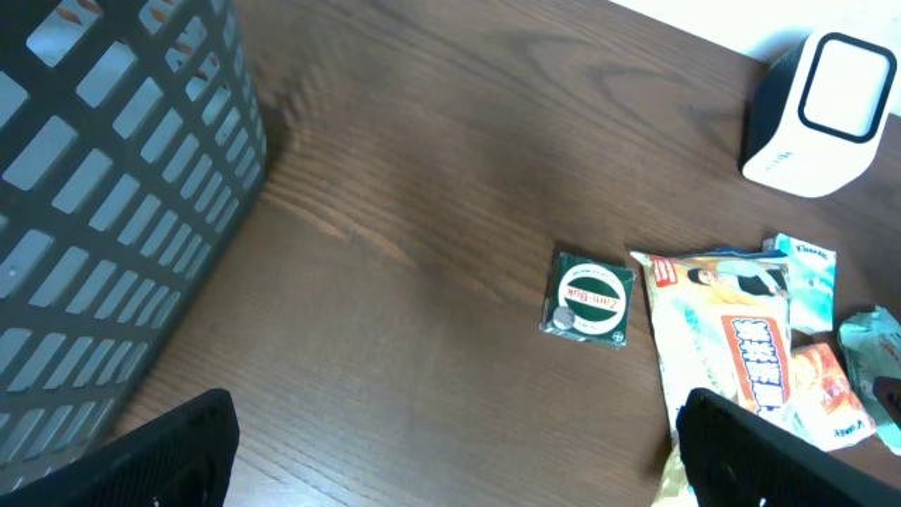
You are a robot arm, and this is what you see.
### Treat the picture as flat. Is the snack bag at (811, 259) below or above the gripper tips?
The snack bag at (811, 259) appears above the gripper tips in the picture.

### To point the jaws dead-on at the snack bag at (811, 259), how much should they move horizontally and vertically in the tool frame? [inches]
To center the snack bag at (811, 259) on the tool axis, the gripper moves 12.0 in to the right and 4.0 in down.

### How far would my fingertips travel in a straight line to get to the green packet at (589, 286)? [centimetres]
About 28.3 cm.

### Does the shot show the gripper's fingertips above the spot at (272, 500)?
Yes.

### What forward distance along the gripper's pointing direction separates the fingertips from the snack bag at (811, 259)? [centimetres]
27.3 cm in the pointing direction.

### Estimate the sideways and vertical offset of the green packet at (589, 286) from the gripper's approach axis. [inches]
Move the gripper 4.2 in to the right and 4.3 in down.

